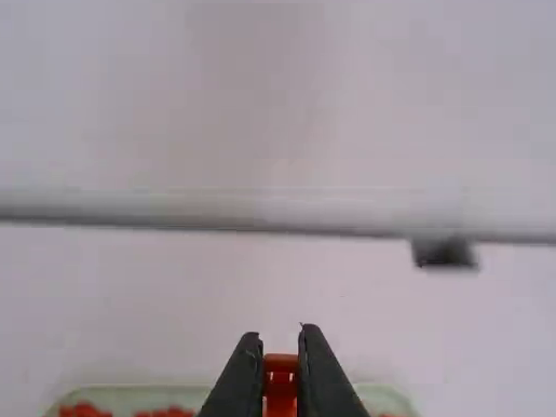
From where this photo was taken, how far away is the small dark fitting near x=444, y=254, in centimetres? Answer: 41.9 cm
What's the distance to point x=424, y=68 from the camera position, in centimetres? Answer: 26.9 cm
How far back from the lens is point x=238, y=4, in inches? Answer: 9.2 in
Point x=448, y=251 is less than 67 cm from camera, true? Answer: yes
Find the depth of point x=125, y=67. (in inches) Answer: 10.2 in
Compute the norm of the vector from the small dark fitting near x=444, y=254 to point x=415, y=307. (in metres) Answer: 0.071 m
